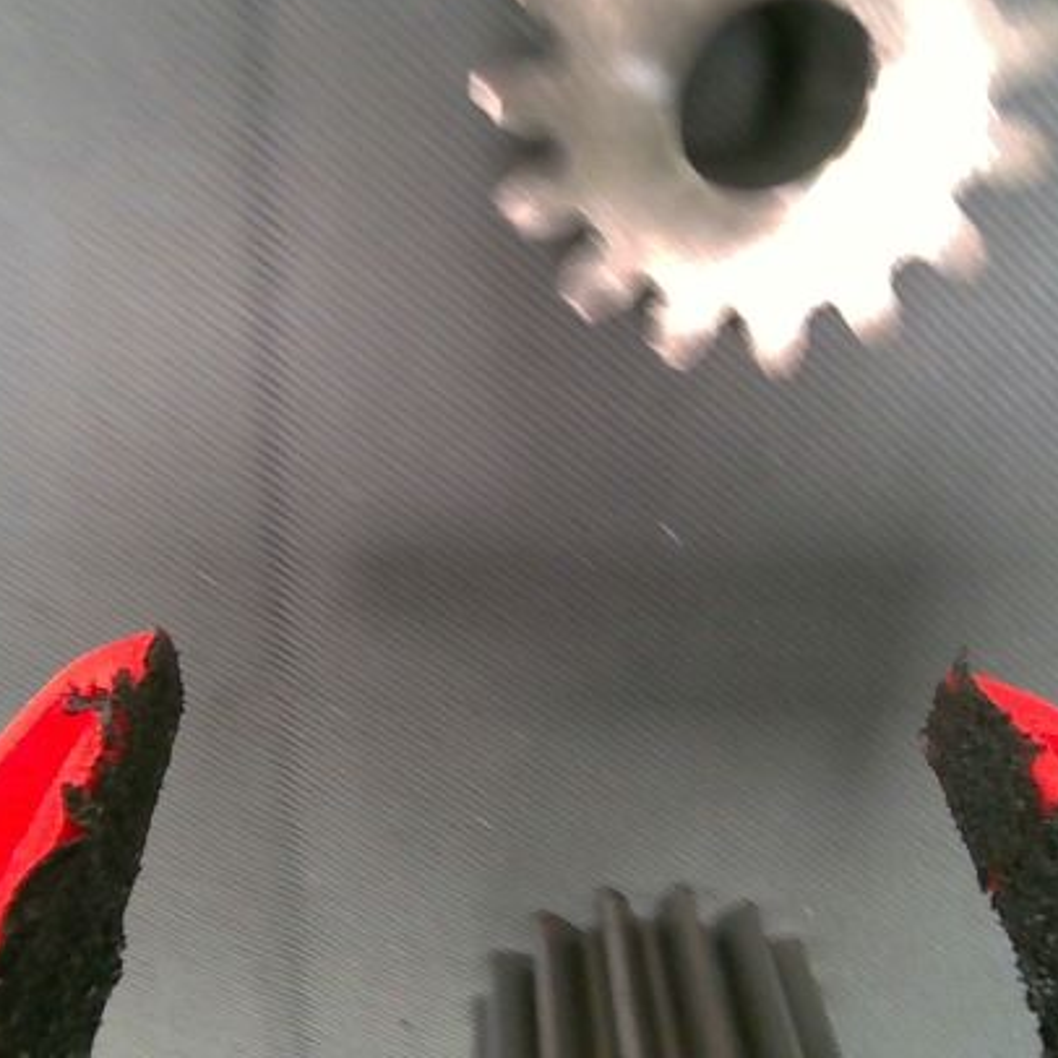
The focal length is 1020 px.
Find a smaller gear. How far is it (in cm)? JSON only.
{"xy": [655, 973], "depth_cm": 14.6}
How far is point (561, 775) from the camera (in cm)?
14.4
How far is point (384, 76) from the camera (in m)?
0.10
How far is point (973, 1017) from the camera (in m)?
0.17
